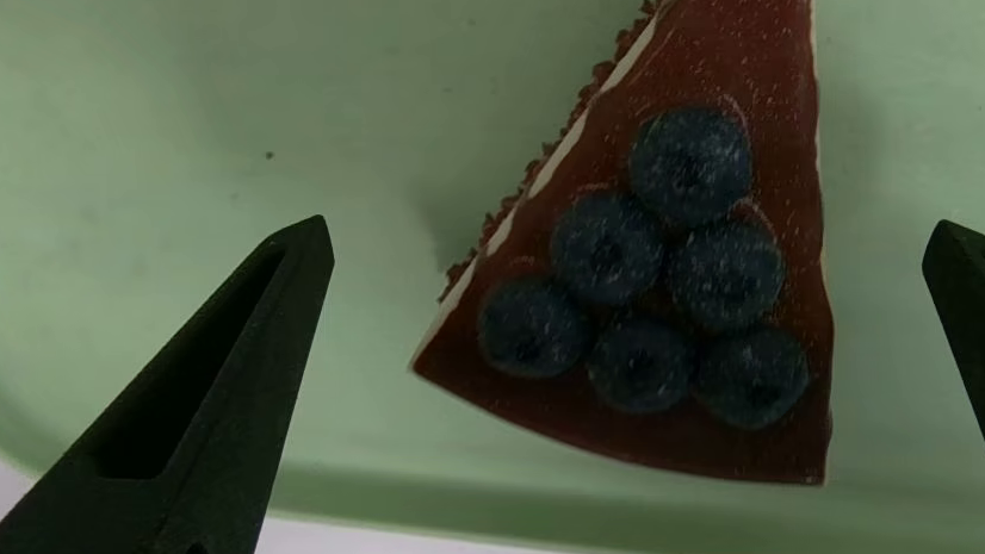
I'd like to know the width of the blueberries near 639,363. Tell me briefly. Just about 0.014 meters.
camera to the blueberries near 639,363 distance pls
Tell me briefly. Maybe 0.110 meters.
